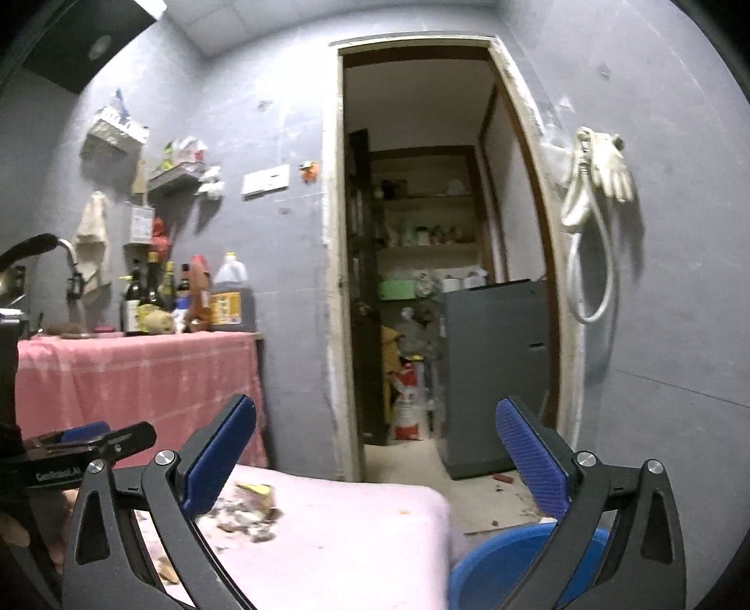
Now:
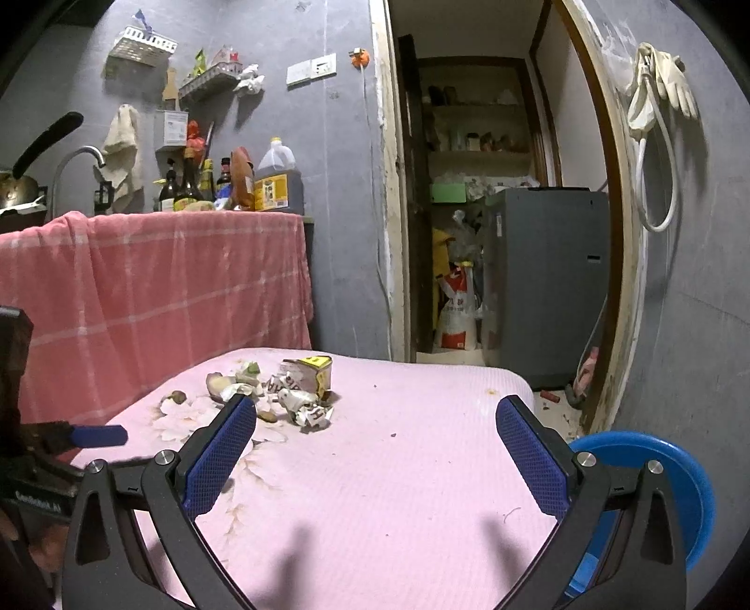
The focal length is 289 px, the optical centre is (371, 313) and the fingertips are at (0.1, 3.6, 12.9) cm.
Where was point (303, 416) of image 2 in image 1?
[252, 531]
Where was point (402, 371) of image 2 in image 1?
[334, 491]
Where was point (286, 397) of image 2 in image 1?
[239, 516]
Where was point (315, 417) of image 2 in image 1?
[262, 532]
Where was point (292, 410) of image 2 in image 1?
[244, 525]
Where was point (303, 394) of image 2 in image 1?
[253, 514]
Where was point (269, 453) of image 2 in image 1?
[228, 556]
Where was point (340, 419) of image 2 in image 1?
[282, 532]
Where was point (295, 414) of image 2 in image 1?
[247, 528]
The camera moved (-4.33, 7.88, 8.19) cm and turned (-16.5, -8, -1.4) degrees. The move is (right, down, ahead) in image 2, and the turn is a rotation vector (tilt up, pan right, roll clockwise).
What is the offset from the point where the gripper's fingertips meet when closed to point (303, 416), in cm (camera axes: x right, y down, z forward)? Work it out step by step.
Match in image 1: (252, 531)
Lens distortion: too large to triangulate
Depth ≈ 24.9 cm
Right of the camera ≈ -6.3 cm
Down from the camera ≈ 9.5 cm
From the fingertips = (right, down, depth) - fingertips = (-6.3, 9.5, 24.9) - (0.1, 3.6, 12.9) = (-6.4, 5.9, 12.0) cm
Would closing now pinch that exact spot? no
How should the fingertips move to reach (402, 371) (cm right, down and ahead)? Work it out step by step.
Match in image 1: (334, 491)
Lens distortion: too large to triangulate
Depth ≈ 36.8 cm
Right of the camera ≈ 4.1 cm
Down from the camera ≈ 7.6 cm
From the fingertips = (right, down, depth) - fingertips = (4.1, 7.6, 36.8) - (0.1, 3.6, 12.9) = (4.0, 4.0, 23.9) cm
Would closing now pinch that exact spot? no
